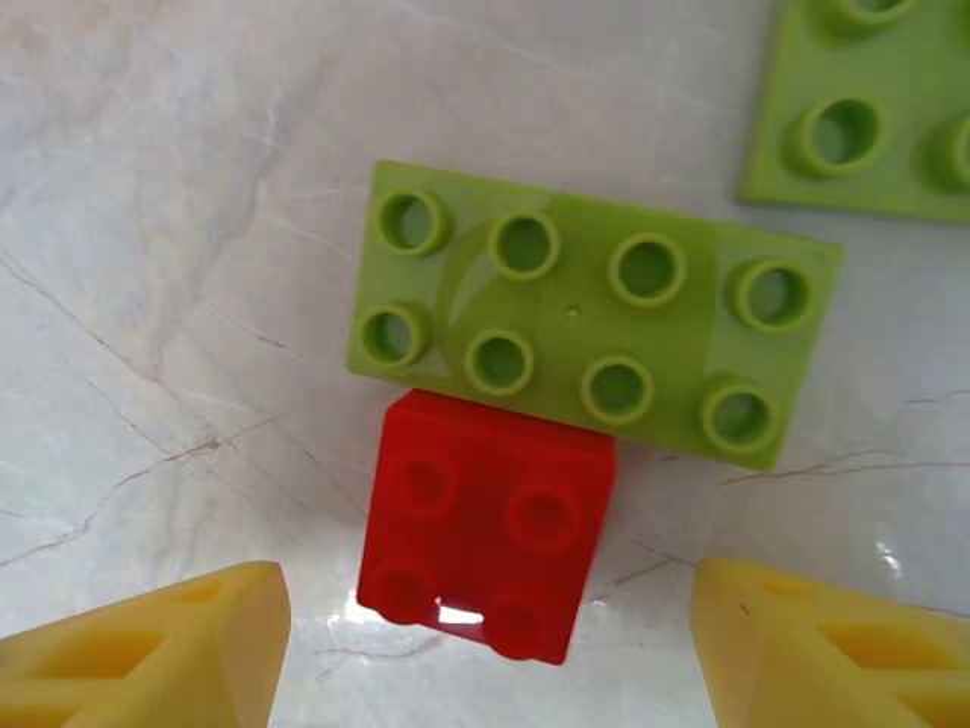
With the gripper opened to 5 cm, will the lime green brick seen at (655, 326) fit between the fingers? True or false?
True.
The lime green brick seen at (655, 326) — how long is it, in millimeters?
It's about 62 mm long.
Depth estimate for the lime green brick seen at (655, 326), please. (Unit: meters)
Somewhere near 0.080 m.
